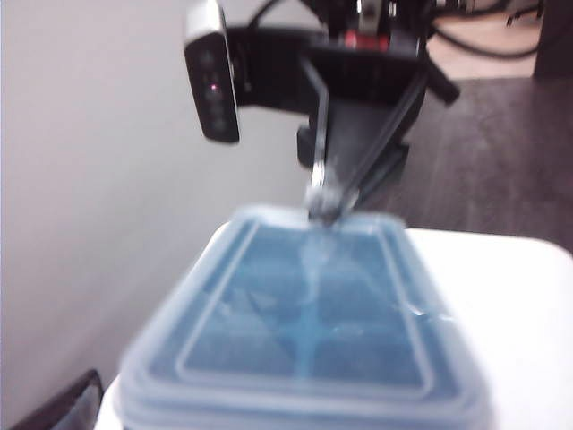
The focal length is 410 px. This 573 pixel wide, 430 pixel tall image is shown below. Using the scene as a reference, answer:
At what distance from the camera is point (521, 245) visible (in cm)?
47.9

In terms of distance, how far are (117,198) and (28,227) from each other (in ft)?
0.570

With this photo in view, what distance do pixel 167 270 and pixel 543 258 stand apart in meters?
0.744

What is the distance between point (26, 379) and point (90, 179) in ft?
1.121

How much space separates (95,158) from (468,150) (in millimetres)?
1845

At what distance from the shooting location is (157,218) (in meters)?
0.883

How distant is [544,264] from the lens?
447mm

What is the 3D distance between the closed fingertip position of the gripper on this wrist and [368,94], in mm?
148

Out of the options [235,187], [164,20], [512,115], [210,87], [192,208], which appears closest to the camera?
[210,87]

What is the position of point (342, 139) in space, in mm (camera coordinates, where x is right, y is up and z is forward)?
(22, 35, 185)

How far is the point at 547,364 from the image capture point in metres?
0.351

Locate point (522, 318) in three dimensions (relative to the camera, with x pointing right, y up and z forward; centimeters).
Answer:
(22.0, -9.9, 39.4)

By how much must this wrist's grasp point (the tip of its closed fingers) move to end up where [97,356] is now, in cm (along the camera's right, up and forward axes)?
(-36.4, -22.8, 68.0)

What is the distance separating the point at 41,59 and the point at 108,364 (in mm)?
561

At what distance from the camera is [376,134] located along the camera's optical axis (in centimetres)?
18.6

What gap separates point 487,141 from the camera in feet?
6.953

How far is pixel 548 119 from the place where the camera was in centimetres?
223.7

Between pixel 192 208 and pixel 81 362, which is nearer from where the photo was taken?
pixel 81 362

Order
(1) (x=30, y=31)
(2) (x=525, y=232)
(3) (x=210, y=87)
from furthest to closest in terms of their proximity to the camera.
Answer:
(2) (x=525, y=232) > (1) (x=30, y=31) > (3) (x=210, y=87)

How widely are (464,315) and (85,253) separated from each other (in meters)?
0.632

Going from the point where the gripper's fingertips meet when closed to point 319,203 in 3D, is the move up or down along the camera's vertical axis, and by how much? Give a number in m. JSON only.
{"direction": "up", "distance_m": 0.043}

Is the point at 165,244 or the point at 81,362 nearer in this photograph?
the point at 81,362

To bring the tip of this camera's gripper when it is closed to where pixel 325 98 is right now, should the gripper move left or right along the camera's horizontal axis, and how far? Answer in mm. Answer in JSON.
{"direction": "right", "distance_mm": 24}

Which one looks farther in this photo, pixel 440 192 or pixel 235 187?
pixel 440 192

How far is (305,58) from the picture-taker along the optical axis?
200mm

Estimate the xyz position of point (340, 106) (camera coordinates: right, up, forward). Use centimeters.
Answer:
(2.3, 5.3, 19.7)

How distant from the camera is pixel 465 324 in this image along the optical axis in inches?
15.71
